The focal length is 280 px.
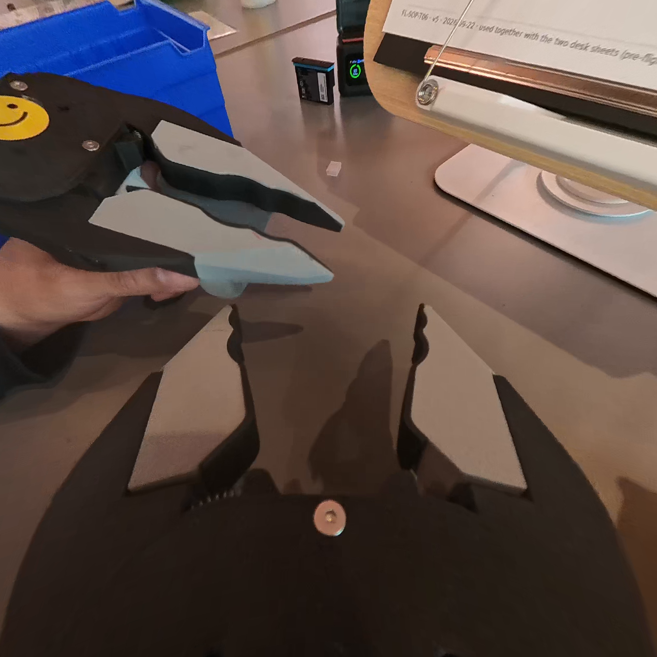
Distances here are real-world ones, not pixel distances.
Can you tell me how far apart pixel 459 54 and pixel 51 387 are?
0.331 meters

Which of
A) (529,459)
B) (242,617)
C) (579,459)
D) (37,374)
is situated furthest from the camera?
(37,374)

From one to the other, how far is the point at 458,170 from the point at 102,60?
16.95 inches

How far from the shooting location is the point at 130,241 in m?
0.108

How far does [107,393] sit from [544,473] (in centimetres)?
23.3

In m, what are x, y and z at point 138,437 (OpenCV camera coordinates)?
(-0.047, 0.027, 0.068)

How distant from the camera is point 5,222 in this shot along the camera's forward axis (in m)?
0.099

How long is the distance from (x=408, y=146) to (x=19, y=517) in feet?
1.374

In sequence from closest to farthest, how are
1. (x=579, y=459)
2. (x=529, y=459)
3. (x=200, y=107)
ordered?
1. (x=529, y=459)
2. (x=579, y=459)
3. (x=200, y=107)

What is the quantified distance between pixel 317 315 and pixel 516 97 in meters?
0.163

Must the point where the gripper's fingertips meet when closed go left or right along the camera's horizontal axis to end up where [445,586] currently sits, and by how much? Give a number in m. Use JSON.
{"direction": "right", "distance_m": 0.018}

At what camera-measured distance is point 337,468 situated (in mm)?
151

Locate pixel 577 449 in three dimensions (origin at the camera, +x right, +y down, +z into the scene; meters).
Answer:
(0.131, 0.063, 0.145)

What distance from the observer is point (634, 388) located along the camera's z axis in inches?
6.15

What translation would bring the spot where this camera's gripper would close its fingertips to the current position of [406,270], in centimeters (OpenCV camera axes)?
(6.0, -3.1, 6.0)

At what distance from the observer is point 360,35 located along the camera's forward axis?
0.319m

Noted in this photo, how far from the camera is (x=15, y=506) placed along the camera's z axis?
0.155m

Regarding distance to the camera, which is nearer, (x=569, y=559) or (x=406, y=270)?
(x=569, y=559)

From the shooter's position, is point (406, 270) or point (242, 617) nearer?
point (242, 617)

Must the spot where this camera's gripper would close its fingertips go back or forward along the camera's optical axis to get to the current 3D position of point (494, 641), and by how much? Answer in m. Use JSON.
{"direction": "back", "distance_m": 0.115}

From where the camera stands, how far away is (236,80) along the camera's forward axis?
420 millimetres

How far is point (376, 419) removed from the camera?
6.35 inches

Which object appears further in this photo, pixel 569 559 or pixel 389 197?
pixel 389 197

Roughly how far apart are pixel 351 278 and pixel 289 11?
0.704m

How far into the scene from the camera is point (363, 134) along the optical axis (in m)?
0.314

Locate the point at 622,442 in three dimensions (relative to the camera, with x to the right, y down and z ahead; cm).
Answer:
(15.4, 6.0, 14.4)

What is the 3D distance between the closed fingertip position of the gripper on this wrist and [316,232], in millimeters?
115
